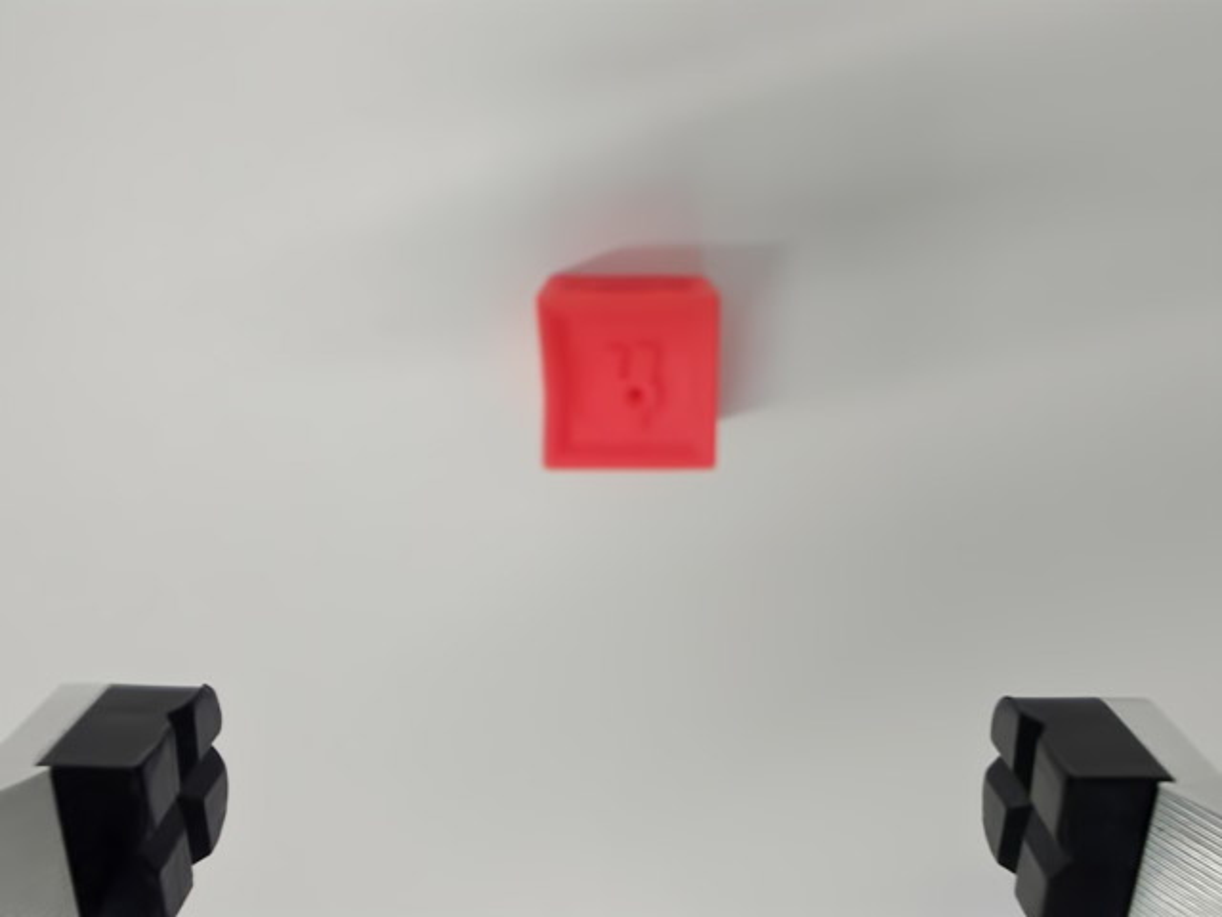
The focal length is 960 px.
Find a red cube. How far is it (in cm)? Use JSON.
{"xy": [631, 342], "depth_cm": 28.9}
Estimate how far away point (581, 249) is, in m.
0.330
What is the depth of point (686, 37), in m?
0.311
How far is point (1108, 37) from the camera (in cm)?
30.8
